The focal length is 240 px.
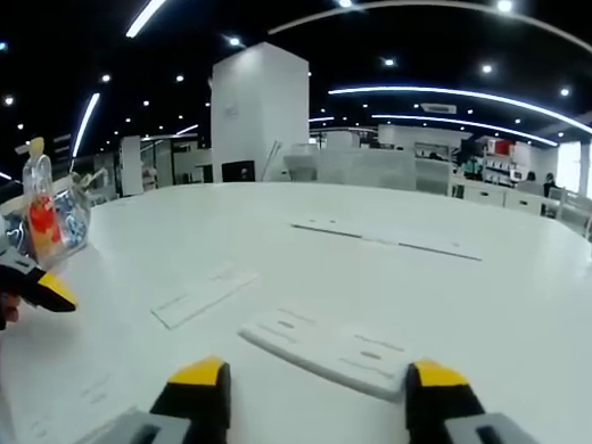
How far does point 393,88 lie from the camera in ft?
12.598

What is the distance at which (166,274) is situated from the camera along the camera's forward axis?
9.46 inches

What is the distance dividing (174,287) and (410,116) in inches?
237.64

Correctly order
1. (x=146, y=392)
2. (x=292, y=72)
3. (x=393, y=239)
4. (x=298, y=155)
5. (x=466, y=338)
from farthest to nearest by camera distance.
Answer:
(x=292, y=72), (x=298, y=155), (x=393, y=239), (x=466, y=338), (x=146, y=392)

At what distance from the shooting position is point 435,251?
27.9 centimetres

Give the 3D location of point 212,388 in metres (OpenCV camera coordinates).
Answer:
(-0.033, 0.060, 0.069)

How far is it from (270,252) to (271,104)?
2.831 metres

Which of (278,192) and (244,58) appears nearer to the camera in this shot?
(278,192)

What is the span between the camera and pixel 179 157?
5070 mm

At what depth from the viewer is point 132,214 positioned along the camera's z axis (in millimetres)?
619

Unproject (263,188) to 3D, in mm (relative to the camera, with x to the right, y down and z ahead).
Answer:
(-128, -133, 935)

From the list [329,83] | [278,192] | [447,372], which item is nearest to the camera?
[447,372]

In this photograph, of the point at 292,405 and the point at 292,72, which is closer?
the point at 292,405

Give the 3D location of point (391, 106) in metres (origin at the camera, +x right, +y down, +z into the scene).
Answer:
(2.175, -2.824, 4.947)

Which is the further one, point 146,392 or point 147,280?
point 147,280

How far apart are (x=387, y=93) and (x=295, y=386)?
561.3 centimetres

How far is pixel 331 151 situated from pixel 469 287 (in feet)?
3.482

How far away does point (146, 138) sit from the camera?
4993mm

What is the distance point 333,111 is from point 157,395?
6006 mm

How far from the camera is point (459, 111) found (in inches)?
173.11

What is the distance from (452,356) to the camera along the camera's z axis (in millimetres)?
110

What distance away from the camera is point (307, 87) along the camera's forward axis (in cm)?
312.5

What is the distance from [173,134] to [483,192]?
6416 millimetres
